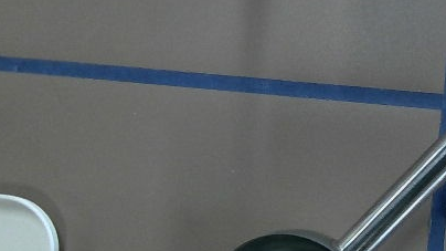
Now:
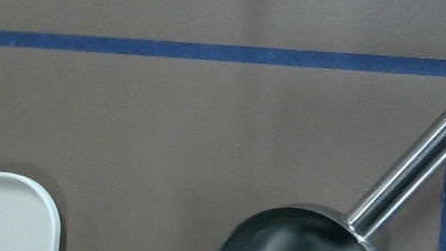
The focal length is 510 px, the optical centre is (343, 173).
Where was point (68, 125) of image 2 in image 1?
[69, 149]
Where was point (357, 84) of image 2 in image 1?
[349, 115]
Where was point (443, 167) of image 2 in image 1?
[430, 196]
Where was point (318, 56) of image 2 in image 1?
[312, 88]
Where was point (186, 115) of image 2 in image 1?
[183, 141]
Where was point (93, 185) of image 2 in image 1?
[91, 207]
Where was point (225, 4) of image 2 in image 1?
[224, 36]
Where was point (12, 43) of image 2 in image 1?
[15, 69]
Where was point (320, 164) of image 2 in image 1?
[313, 190]
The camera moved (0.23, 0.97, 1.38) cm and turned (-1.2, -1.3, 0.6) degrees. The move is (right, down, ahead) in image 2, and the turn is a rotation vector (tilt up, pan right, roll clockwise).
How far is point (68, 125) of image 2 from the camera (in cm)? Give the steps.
Match in image 1: (69, 149)
Lens distortion: small
With the camera's turn undone = (69, 149) rotated by (1.2, 1.3, -0.6) degrees = (83, 141)
Shift in y = 141 - 125 = 16 px
Pixels from centre = 141 - 173 = -32 px
Depth = (focal length * move down - pixels from centre * move ahead) / shift = (510 * 0.97 - (-32) * 1.38) / 16 = (494.7 - (-44.16)) / 16 = 538.86 / 16 = 33.7 cm
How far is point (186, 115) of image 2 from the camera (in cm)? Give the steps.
Match in image 1: (183, 141)
Lens distortion: small
With the camera's turn undone = (183, 141) rotated by (1.2, 1.3, -0.6) degrees = (195, 132)
Shift in y = 132 - 115 = 17 px
Pixels from centre = 132 - 173 = -41 px
Depth = (focal length * move down - pixels from centre * move ahead) / shift = (510 * 0.97 - (-41) * 1.38) / 17 = (494.7 - (-56.58)) / 17 = 551.28 / 17 = 32.4 cm
